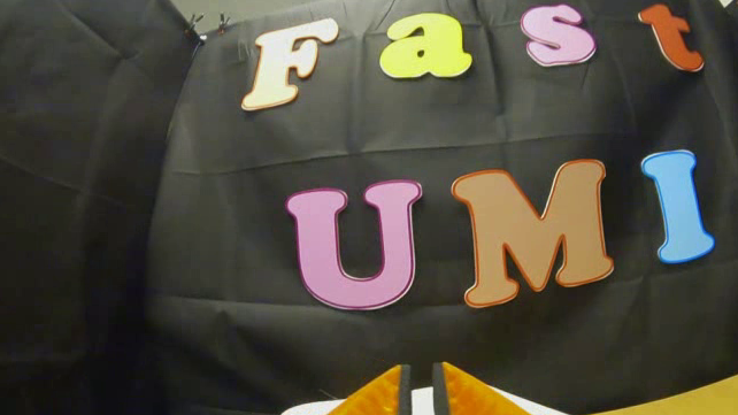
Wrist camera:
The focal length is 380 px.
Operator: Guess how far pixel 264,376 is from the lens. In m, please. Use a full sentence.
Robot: Looking through the camera, pixel 264,376 is about 0.759 meters away.
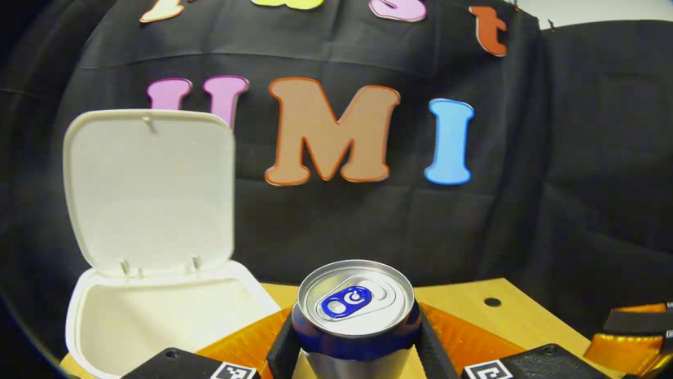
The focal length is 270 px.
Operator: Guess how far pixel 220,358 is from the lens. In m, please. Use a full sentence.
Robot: Looking through the camera, pixel 220,358 is about 0.074 meters away.
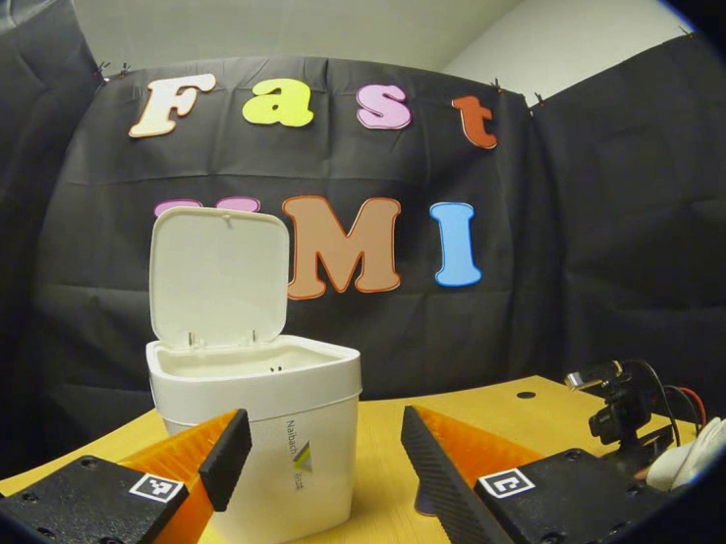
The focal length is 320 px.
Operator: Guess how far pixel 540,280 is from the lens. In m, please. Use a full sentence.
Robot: Looking through the camera, pixel 540,280 is about 0.926 meters away.
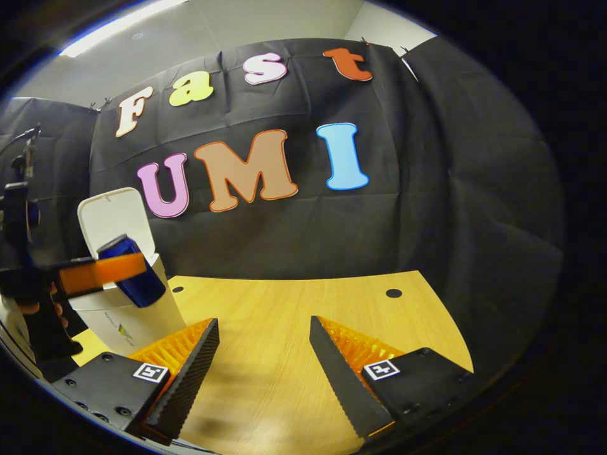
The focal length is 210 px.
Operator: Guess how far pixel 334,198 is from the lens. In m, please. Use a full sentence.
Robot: Looking through the camera, pixel 334,198 is about 0.735 meters away.
